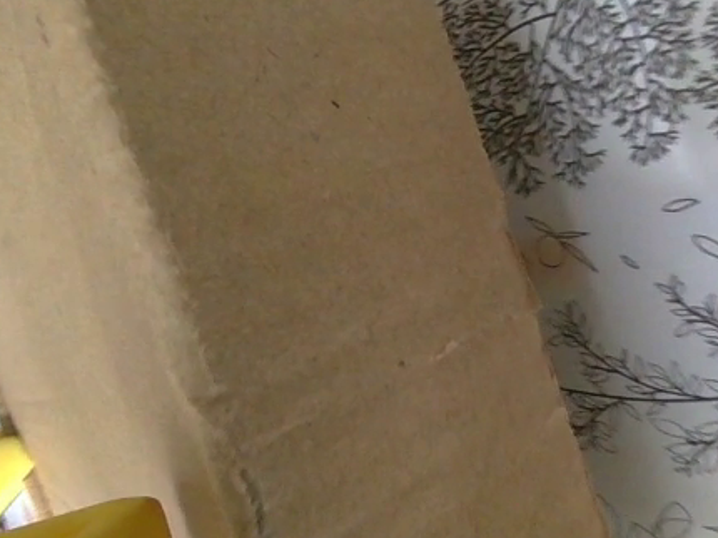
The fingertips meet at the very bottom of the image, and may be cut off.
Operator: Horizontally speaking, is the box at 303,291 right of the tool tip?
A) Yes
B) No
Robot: B
